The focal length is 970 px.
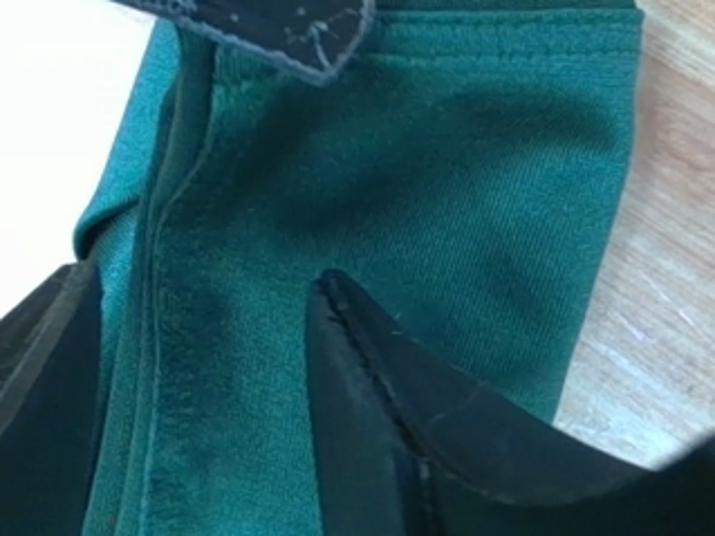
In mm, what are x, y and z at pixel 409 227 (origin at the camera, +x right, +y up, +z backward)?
(8, 7, -170)

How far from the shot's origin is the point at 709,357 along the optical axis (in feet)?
0.582

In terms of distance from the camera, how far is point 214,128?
16.4 cm

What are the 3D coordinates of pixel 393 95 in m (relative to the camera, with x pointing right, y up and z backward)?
(0.006, 0.030, -0.167)

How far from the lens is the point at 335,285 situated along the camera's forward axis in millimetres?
136

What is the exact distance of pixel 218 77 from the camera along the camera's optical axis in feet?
0.535

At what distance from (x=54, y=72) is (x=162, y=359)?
0.211 feet

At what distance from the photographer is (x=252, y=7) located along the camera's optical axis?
11.4cm

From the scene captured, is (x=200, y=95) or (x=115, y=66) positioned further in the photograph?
(x=115, y=66)

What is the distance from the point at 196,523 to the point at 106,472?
0.063ft

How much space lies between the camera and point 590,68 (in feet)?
0.542

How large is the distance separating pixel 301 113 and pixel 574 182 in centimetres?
4.7

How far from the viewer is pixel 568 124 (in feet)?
0.548

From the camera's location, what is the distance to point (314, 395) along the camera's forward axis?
141 mm

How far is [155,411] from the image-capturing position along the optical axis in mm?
170

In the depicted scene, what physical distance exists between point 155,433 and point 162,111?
57 millimetres

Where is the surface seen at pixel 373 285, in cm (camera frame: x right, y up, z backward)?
(0.2, -0.3, -17.2)

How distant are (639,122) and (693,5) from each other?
2.2cm

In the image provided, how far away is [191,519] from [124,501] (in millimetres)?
13
